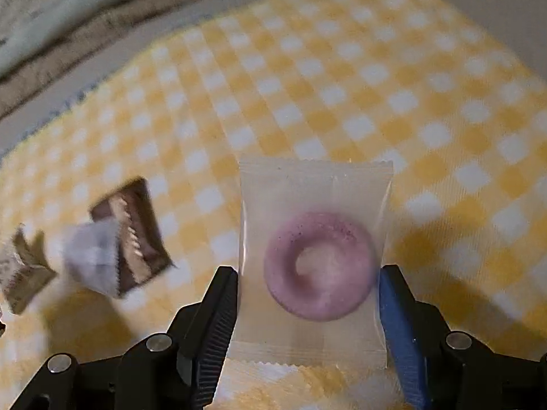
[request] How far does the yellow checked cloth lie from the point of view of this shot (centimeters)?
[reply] Close to 16.9 cm.
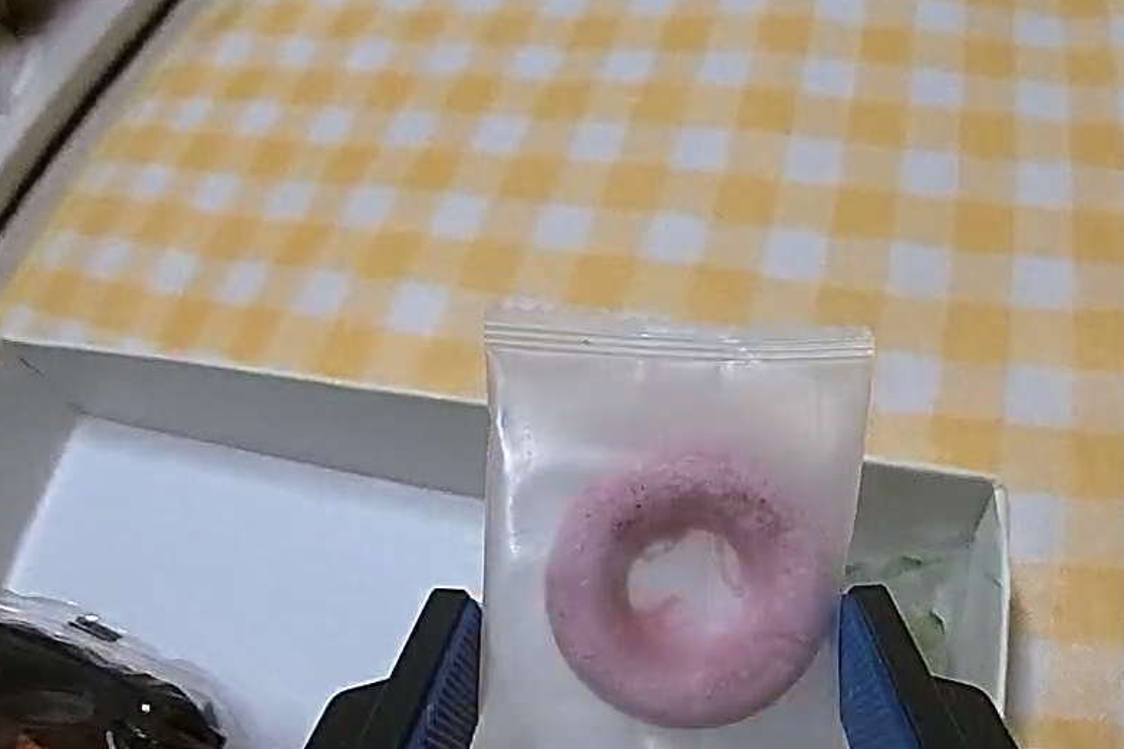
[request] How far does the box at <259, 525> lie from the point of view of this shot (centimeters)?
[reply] Close to 24.7 cm.
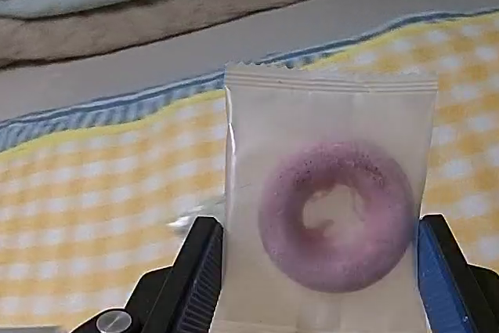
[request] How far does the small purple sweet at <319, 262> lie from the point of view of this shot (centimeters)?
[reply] Close to 11.6 cm.
